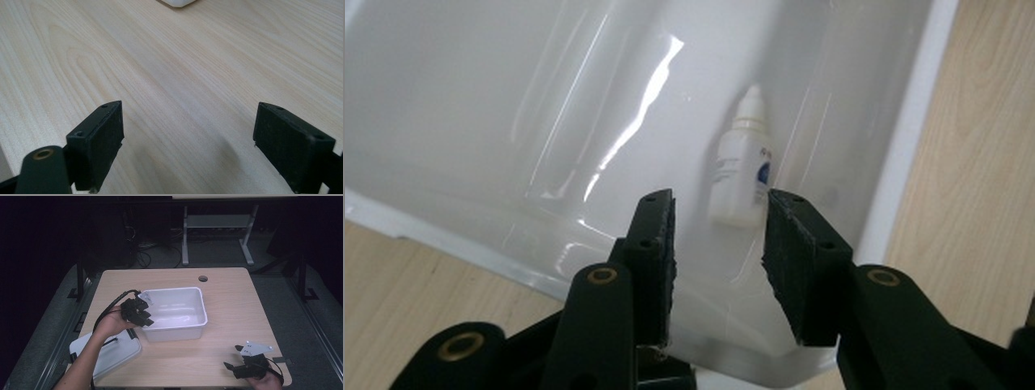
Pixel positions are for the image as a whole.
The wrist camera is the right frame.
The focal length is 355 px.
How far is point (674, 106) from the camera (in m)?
0.237
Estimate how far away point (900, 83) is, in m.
0.105
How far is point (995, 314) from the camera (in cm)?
21.1
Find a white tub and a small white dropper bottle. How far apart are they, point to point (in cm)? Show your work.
White tub: at (907, 153), depth ~ 9.8 cm
Small white dropper bottle: at (741, 166), depth ~ 21.4 cm
Offset across the image ~ 3.0 cm
Depth offset = 21.4 - 9.8 = 11.6 cm
Distance = sqrt(offset across the image**2 + depth offset**2) = sqrt(3.0**2 + 11.6**2) = 12.0 cm
